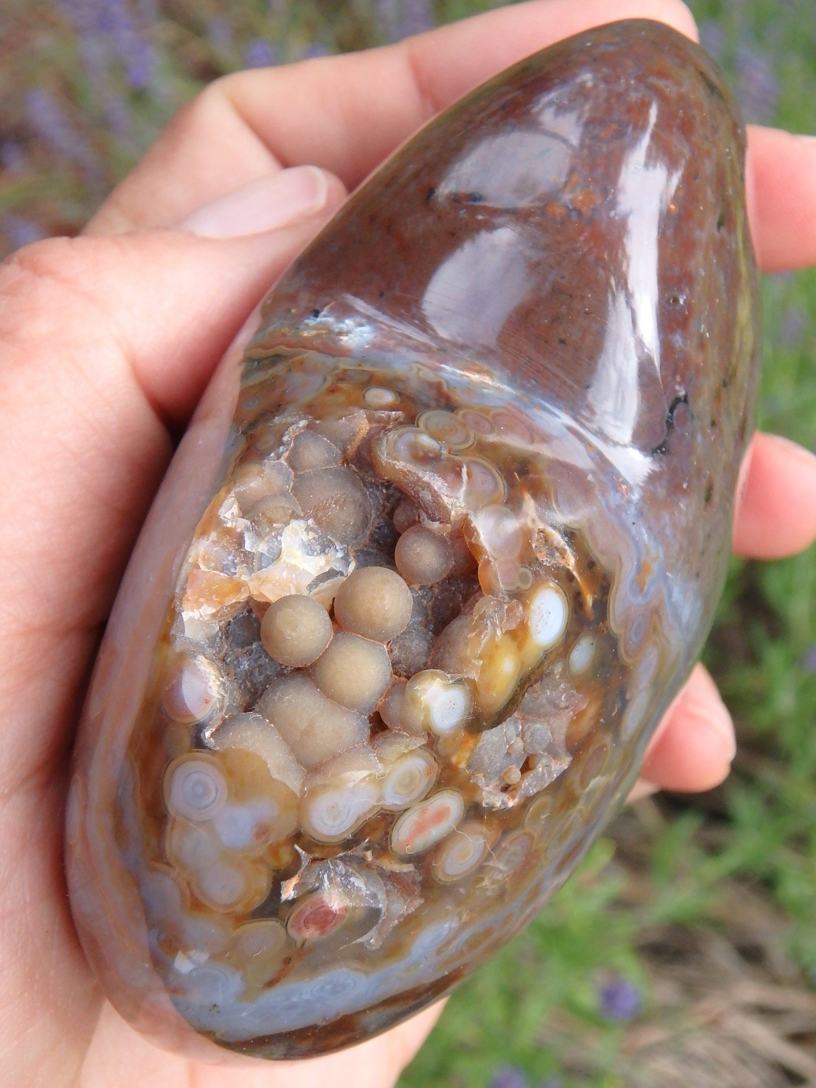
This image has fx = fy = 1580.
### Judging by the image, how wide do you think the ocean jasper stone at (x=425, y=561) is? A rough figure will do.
0.05 m

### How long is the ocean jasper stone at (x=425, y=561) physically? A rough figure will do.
0.10 m

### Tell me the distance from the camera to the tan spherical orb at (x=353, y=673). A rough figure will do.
0.13 m

